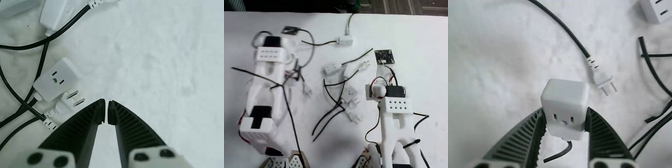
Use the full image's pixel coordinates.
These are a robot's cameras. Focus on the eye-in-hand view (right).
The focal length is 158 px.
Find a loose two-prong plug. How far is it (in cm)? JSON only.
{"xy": [603, 82], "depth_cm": 19.6}
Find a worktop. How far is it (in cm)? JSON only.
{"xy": [494, 70], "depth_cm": 19.4}
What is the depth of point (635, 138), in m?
0.230
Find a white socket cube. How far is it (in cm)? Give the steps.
Location: (565, 95)
Endpoints: (542, 107), (586, 112)
Size in the image = √((586 − 542)² + (112 − 107)²) = 44 px
Actual size ≈ 3.0 cm
Distance = focal length × actual size ÷ size in the image = 158 × 3.0 ÷ 44 = 10.8 cm
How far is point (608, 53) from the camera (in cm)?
18.5
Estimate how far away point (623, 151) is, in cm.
8.2
